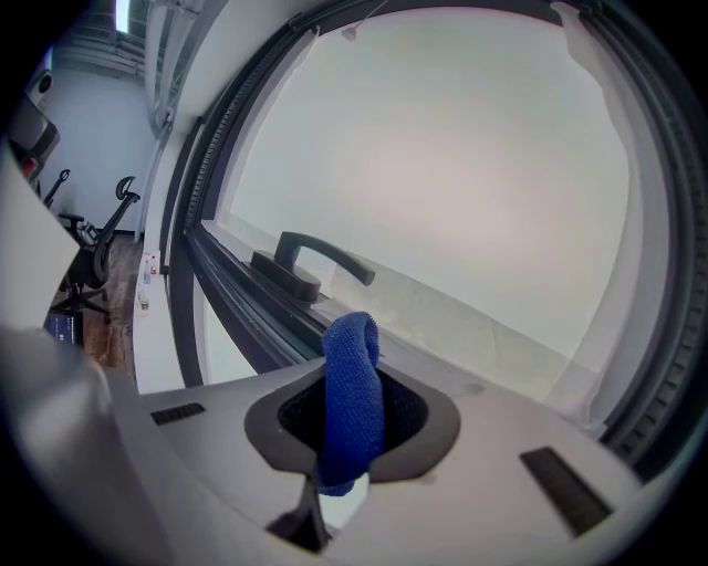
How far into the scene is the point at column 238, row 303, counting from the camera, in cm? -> 15 centimetres
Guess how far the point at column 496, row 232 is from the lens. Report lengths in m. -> 0.11 metres
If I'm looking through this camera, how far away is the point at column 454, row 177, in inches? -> 5 inches
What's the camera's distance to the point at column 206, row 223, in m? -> 0.34 metres
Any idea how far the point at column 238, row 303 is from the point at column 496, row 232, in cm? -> 25 centimetres
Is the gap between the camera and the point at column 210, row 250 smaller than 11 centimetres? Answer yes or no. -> no
